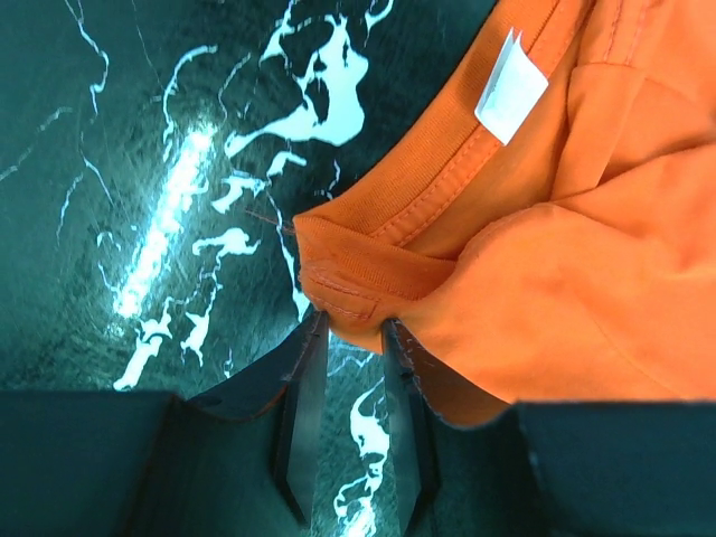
(1) How far off is the spot at pixel 116,79 from whoever took this picture?
Solution: The spot at pixel 116,79 sits about 5.5 inches away.
(2) Please tell me the depth of the spot at pixel 387,54 as seen from the camera.
Solution: Estimated at 5.8 inches.
(3) Need the farther of the spot at pixel 31,93 and the spot at pixel 411,385 from the camera.
Solution: The spot at pixel 31,93 is the farther one.
